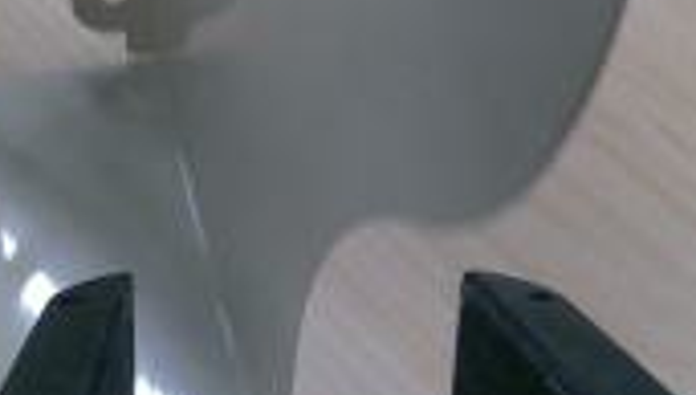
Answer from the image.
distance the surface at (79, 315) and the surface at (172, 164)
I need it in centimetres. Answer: 14.3 centimetres
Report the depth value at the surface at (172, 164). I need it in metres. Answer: 0.229 metres
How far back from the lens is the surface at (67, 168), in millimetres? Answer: 222 millimetres
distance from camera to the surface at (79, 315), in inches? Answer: 3.5 inches
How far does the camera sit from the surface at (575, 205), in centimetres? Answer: 24.7 centimetres
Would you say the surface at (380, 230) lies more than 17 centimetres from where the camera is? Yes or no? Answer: Yes
